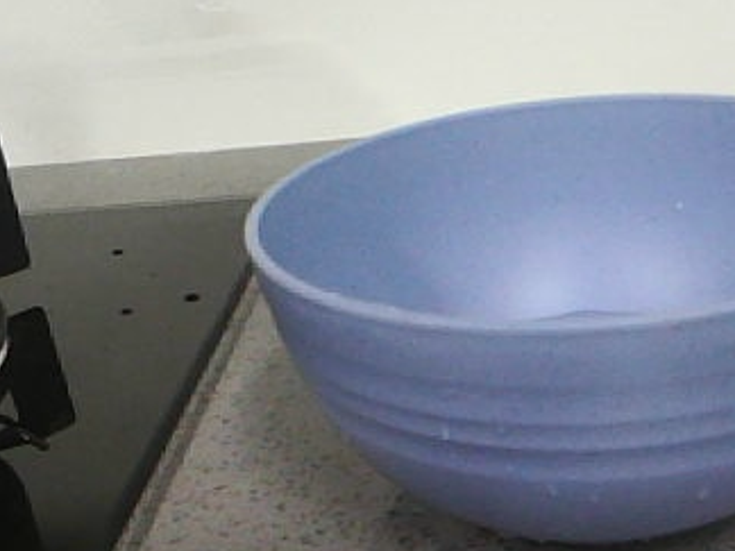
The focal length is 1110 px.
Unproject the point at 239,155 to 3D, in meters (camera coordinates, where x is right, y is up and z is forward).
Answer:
(-0.066, 0.062, 0.585)

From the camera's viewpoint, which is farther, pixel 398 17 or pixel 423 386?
pixel 398 17

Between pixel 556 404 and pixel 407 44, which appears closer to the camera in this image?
pixel 556 404

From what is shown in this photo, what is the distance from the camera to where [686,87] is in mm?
580

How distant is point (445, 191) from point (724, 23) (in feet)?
1.05

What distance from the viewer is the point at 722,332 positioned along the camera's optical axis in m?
0.18

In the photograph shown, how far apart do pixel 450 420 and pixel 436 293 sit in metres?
0.11

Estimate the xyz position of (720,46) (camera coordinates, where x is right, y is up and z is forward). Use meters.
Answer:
(0.181, 0.117, 0.571)

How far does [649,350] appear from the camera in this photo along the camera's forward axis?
7.04 inches

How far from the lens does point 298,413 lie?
318 mm

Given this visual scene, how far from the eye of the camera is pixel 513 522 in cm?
21.8

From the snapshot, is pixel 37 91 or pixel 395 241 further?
pixel 37 91

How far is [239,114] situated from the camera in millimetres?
599

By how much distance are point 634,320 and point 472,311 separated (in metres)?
0.14

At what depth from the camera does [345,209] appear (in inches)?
11.45

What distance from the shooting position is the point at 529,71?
0.58 m

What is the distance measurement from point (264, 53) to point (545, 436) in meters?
0.43
